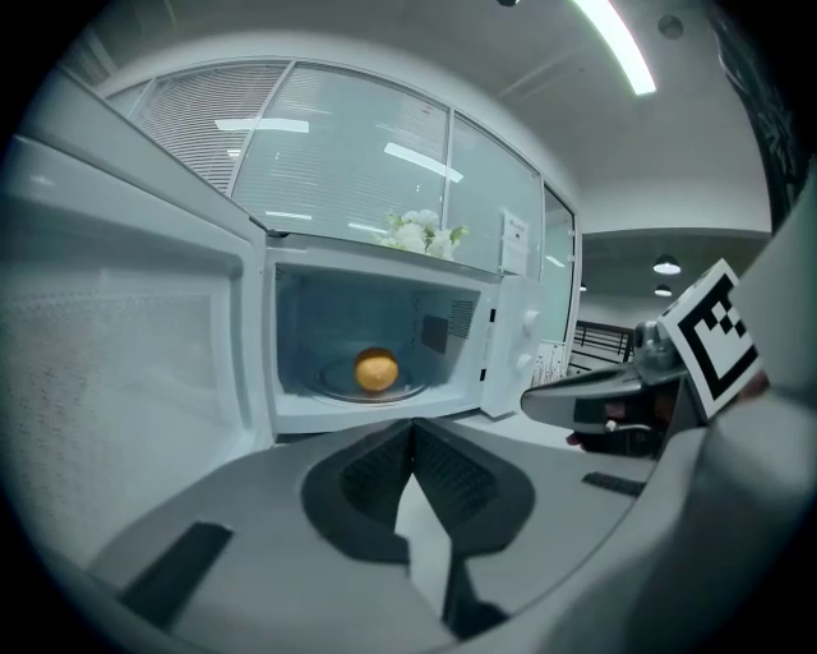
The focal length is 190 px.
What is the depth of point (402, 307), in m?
0.517
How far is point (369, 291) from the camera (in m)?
0.478
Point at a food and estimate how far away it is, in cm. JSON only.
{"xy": [377, 372], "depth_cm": 25.9}
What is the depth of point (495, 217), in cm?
118.6
